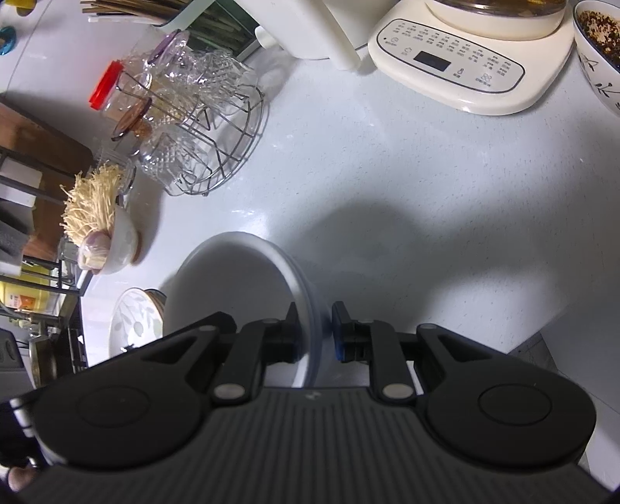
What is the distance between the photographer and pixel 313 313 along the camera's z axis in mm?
114

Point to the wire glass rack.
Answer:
(225, 155)

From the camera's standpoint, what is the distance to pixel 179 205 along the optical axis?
363mm

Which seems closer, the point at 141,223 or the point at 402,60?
the point at 402,60

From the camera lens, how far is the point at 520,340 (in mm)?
147

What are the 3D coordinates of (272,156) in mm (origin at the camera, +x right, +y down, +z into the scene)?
(-44, -86, 293)

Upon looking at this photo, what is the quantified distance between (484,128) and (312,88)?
187 mm

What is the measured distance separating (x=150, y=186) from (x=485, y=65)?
49.0 cm

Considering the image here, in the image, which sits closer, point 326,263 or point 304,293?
point 304,293

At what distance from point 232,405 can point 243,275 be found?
123mm

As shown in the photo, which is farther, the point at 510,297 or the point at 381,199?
the point at 381,199

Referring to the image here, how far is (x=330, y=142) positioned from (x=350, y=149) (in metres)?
0.024

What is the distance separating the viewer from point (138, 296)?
0.291 metres

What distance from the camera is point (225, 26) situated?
31.9 cm

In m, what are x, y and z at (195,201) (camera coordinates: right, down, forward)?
(-0.153, -0.047, 0.345)

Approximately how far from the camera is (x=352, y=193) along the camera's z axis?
0.236 m

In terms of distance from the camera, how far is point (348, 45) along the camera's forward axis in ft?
0.706

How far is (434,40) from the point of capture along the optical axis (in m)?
0.187
